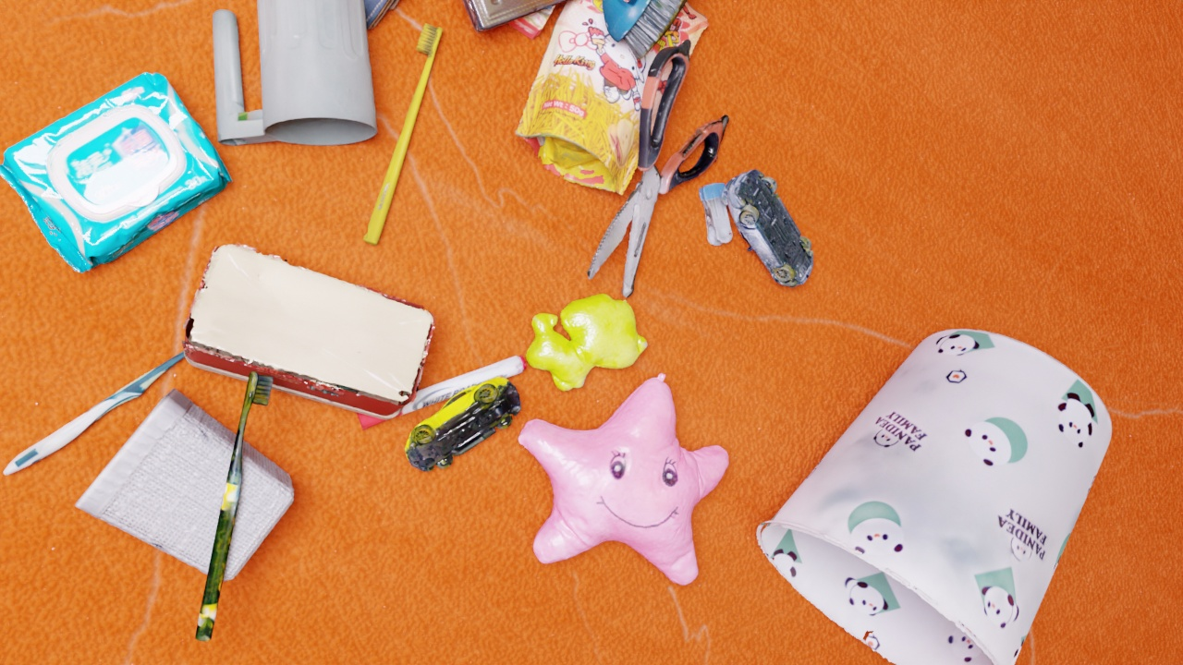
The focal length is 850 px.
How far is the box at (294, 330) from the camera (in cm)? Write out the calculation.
Opposite edges: (193, 297), (425, 362)
True size ~ 18.0 cm
Size in the image = sqrt((425 - 193)**2 + (362 - 297)**2) = 241 px
Depth = focal length * true size / size in the image = 850 * 18.0 / 241 = 63.5 cm
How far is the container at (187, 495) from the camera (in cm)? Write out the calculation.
Opposite edges: (123, 445), (259, 546)
True size ~ 12.3 cm
Size in the image = sqrt((259 - 123)**2 + (546 - 445)**2) = 169 px
Depth = focal length * true size / size in the image = 850 * 12.3 / 169 = 61.9 cm
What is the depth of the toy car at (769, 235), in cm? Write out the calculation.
Opposite edges: (739, 174), (803, 284)
True size ~ 11.8 cm
Size in the image = sqrt((803 - 739)**2 + (284 - 174)**2) = 127 px
Depth = focal length * true size / size in the image = 850 * 11.8 / 127 = 79.0 cm
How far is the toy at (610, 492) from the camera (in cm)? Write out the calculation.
Opposite edges: (663, 374), (663, 573)
True size ~ 17.1 cm
Size in the image = 573 - 374 = 199 px
Depth = focal length * true size / size in the image = 850 * 17.1 / 199 = 73.0 cm
